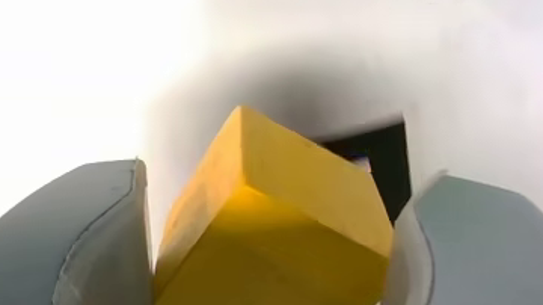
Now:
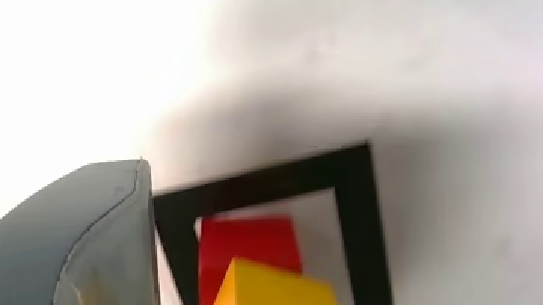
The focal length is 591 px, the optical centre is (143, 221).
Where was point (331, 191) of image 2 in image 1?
[364, 159]
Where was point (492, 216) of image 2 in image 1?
[508, 185]
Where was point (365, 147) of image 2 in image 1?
[400, 125]
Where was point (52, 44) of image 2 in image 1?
[127, 35]
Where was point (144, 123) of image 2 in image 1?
[205, 104]
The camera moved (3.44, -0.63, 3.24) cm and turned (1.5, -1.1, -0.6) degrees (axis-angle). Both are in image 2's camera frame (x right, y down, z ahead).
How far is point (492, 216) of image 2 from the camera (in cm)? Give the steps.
Match in image 1: (508, 185)
Lens distortion: small
With the camera's turn undone = (508, 185) rotated by (-1.5, 1.1, 0.6) degrees = (524, 204)
Parallax in x = 524 - 492 = 32 px
Pixels from centre = 524 - 143 = 381 px
Depth = (focal length * move right - pixels from centre * move ahead) / parallax = (591 * 3.44 - 381 * 3.24) / 32 = (2033.04 - 1234.44) / 32 = 798.6 / 32 = 25.0 cm
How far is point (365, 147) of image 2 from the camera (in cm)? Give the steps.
Match in image 1: (400, 125)
Lens distortion: small
With the camera's turn undone = (400, 125) rotated by (-1.5, 1.1, 0.6) degrees = (414, 143)
Parallax in x = 414 - 365 = 49 px
Pixels from centre = 414 - 143 = 271 px
Depth = (focal length * move right - pixels from centre * move ahead) / parallax = (591 * 3.44 - 271 * 3.24) / 49 = (2033.04 - 878.04) / 49 = 1155 / 49 = 23.6 cm
